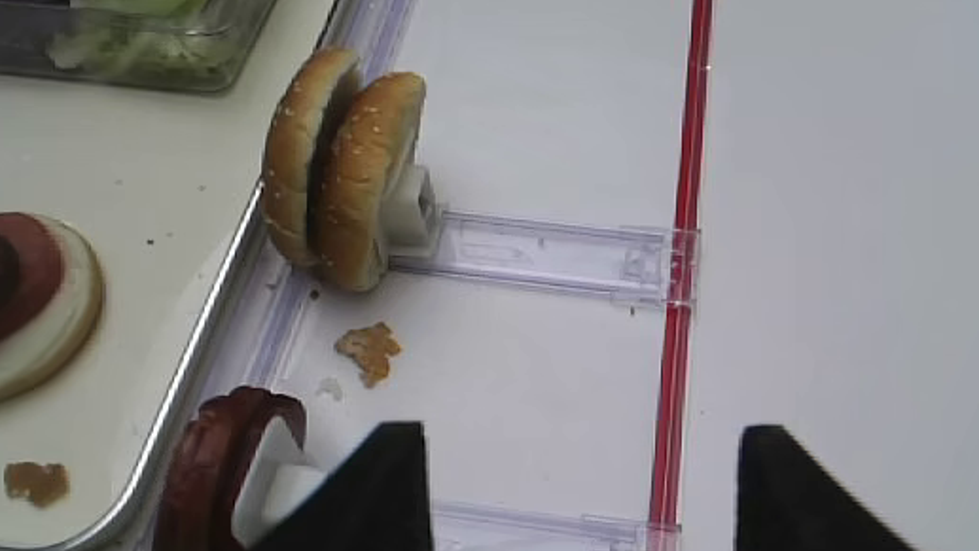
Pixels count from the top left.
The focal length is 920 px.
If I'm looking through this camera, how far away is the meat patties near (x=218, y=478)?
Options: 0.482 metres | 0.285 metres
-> 0.285 metres
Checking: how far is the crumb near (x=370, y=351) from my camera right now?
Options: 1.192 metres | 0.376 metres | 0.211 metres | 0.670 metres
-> 0.376 metres
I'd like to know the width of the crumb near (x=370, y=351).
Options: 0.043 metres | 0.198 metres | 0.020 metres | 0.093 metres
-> 0.020 metres
